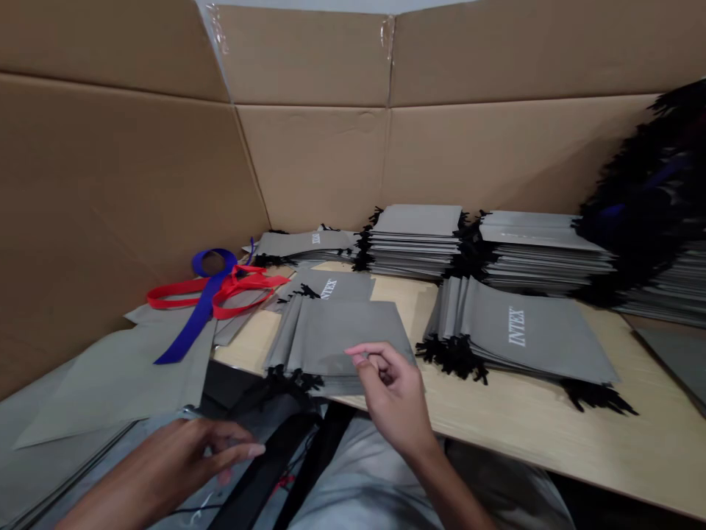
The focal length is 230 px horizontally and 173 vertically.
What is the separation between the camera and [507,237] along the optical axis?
17.90 inches

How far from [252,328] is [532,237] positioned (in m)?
0.576

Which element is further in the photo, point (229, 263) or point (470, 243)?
point (229, 263)

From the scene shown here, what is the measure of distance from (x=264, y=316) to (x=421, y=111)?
0.703 metres

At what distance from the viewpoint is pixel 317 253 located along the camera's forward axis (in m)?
0.594

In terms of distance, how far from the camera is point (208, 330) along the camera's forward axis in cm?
38.9

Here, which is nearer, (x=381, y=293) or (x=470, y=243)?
(x=470, y=243)

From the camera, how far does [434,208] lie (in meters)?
0.570

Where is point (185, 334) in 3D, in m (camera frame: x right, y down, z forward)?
(-0.272, 0.150, 0.376)

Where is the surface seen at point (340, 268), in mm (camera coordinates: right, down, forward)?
(-31, 11, 590)

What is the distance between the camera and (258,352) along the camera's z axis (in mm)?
369

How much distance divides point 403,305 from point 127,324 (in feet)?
1.634

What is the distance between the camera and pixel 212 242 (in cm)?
51.5

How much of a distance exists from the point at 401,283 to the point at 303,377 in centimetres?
32.1

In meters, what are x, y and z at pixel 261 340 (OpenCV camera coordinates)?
(-0.154, 0.169, 0.392)

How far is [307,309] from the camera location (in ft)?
1.325

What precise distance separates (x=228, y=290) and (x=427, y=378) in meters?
0.408

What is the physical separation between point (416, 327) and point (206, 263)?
48.0cm

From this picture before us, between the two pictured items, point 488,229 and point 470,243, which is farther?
point 488,229

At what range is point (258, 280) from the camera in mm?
524

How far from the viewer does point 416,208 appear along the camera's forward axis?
577 mm
